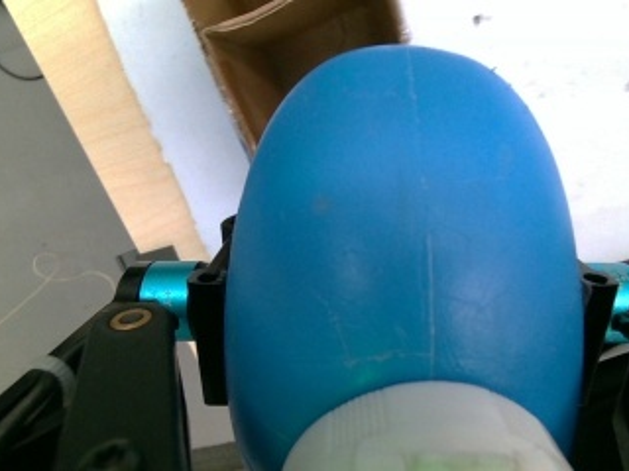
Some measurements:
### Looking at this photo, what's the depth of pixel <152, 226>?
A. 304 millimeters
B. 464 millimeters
B.

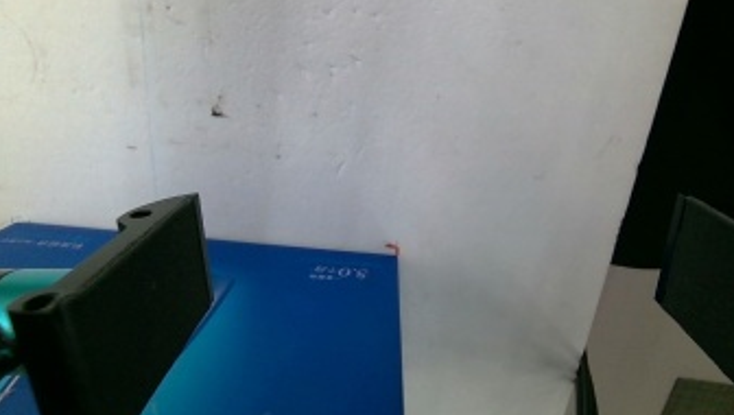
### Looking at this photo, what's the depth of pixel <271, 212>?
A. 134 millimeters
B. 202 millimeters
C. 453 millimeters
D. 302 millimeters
D.

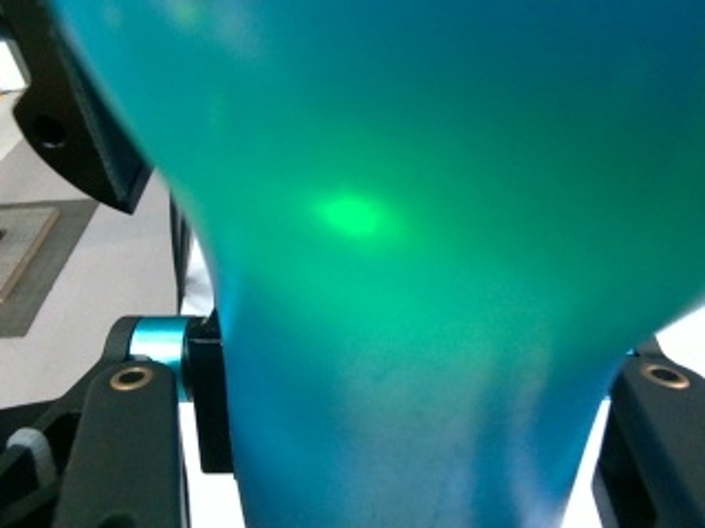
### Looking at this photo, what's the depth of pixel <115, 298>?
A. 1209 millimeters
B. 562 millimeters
A.

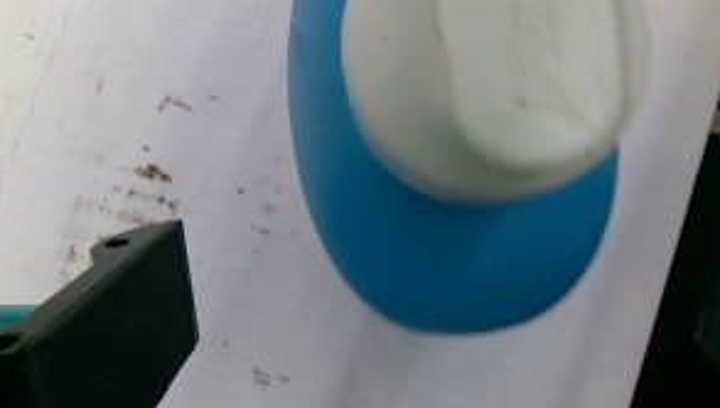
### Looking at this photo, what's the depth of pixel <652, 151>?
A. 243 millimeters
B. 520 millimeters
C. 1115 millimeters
A.

